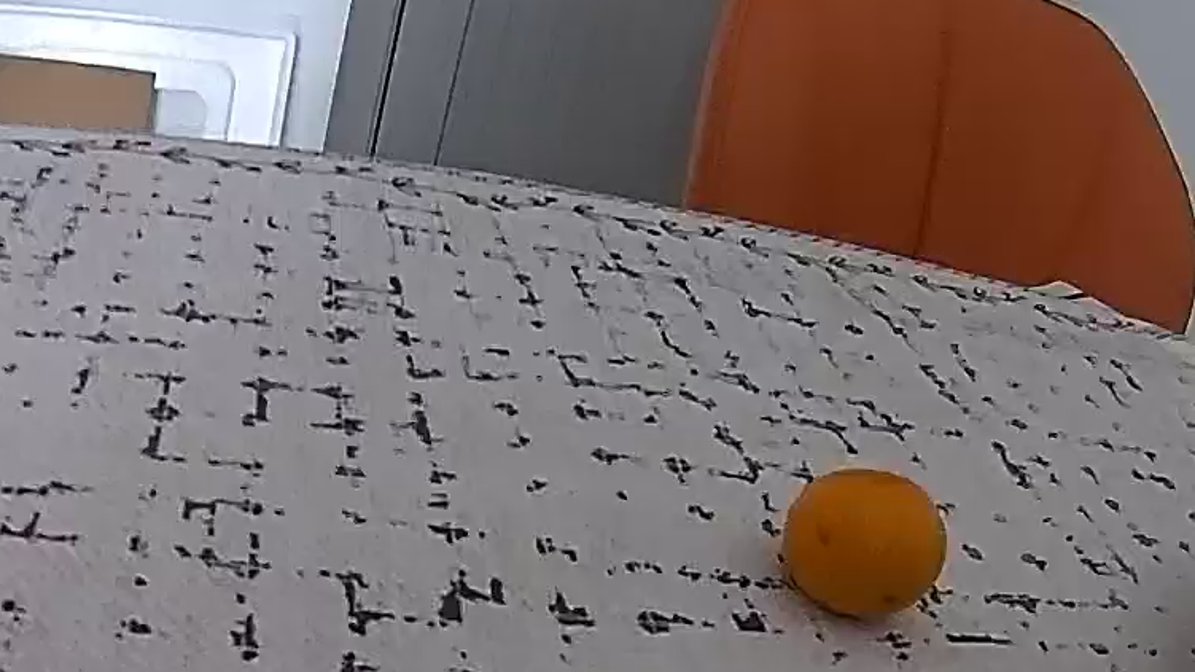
Q1. What does the orange @ (864,542) measure across? [cm]
A1. Around 3.9 cm

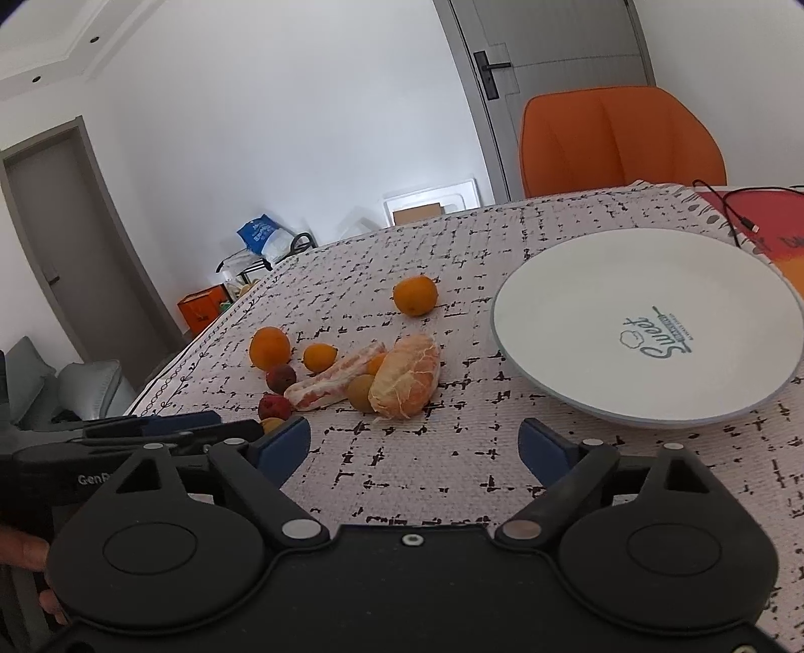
Q2. What does the peeled segment @ (406,382) measure across? [cm]
A2. Around 3.7 cm

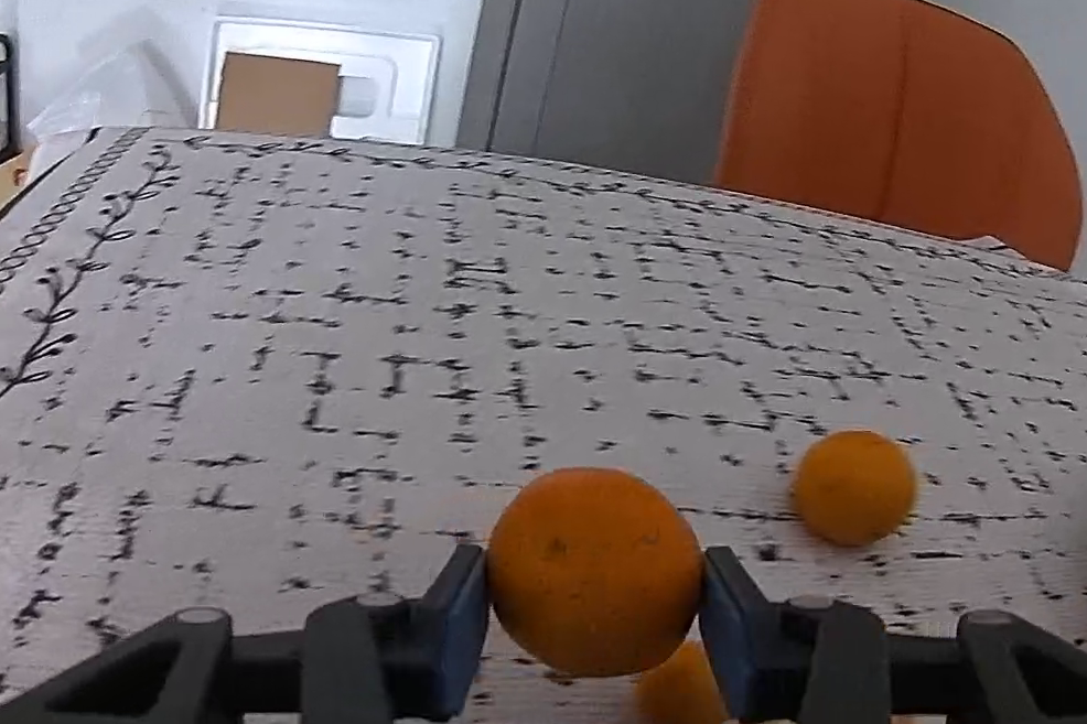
Q3. What does the large orange @ (596,568) measure across? [cm]
A3. Around 3.4 cm

